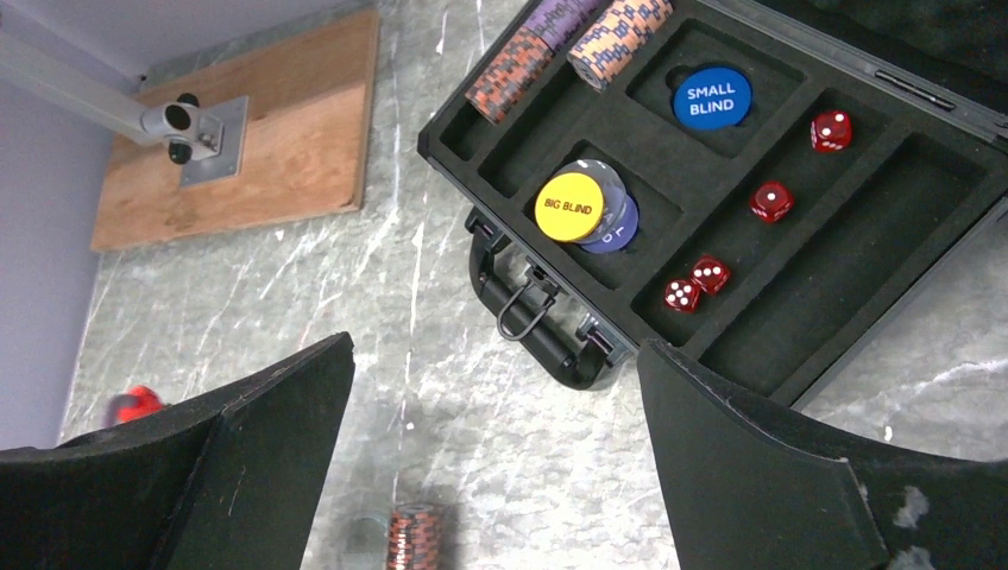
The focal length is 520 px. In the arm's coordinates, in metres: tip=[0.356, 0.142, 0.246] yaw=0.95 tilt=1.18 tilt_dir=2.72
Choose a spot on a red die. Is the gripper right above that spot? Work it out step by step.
Red die: at (831, 125)
Where the gripper would land: (653, 391)
Offset right in the image ≈ 0.122 m
Offset up in the image ≈ 0.146 m
Image right, in the arm's axes = (cos(yaw), sin(yaw)) = (cos(0.95), sin(0.95)) = (0.582, 0.813)
Image up, in the arm's axes = (-sin(yaw), cos(yaw)) = (-0.813, 0.582)
Move = offset right × image right + offset up × image up = 0.122 × (0.582, 0.813) + 0.146 × (-0.813, 0.582) = (-0.048, 0.184) m
New position = tip + move = (0.356, 0.142) + (-0.048, 0.184) = (0.308, 0.326) m
Distance to move = √((-0.048)² + 0.184²) = 0.190 m
Lined up (within 0.02 m)? 0.190 ≥ 0.02, so no
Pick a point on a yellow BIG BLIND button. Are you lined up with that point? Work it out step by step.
Yellow BIG BLIND button: at (568, 202)
Where the gripper would land: (653, 391)
Offset right in the image ≈ -0.037 m
Offset up in the image ≈ 0.124 m
Image right, in the arm's axes = (cos(yaw), sin(yaw)) = (cos(0.95), sin(0.95)) = (0.582, 0.813)
Image up, in the arm's axes = (-sin(yaw), cos(yaw)) = (-0.813, 0.582)
Move = offset right × image right + offset up × image up = -0.037 × (0.582, 0.813) + 0.124 × (-0.813, 0.582) = (-0.122, 0.042) m
New position = tip + move = (0.356, 0.142) + (-0.122, 0.042) = (0.234, 0.184) m
Distance to move = √((-0.122)² + 0.042²) = 0.129 m
Lined up (within 0.02 m)? 0.129 ≥ 0.02, so no
